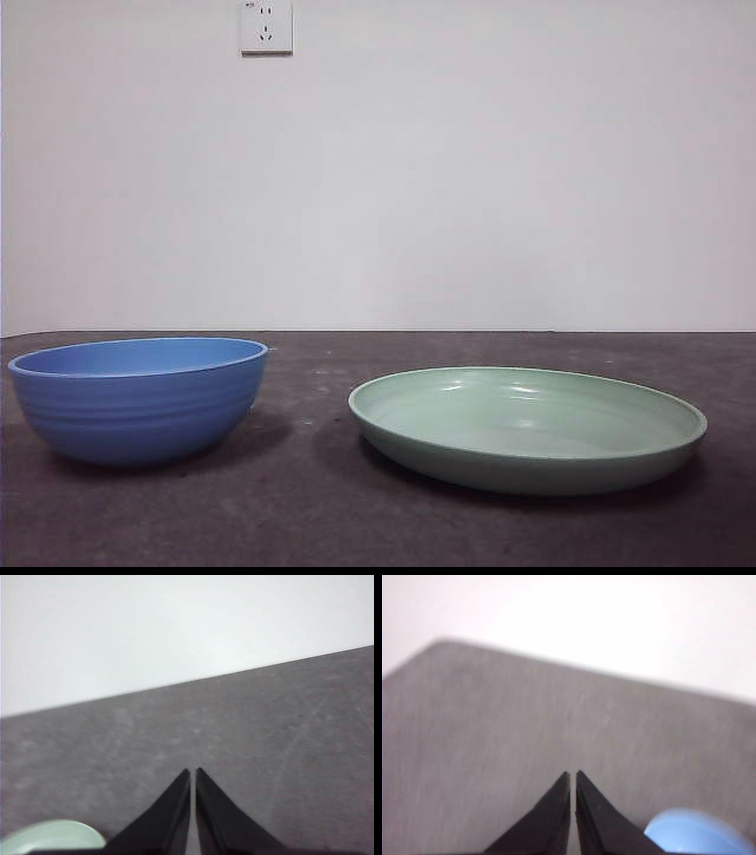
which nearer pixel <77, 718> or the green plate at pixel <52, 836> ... the green plate at pixel <52, 836>
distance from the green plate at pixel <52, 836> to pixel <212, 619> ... 57.2 cm
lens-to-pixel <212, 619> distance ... 67.5 cm
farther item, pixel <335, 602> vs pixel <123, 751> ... pixel <335, 602>
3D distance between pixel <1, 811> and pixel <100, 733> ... 22.5 cm
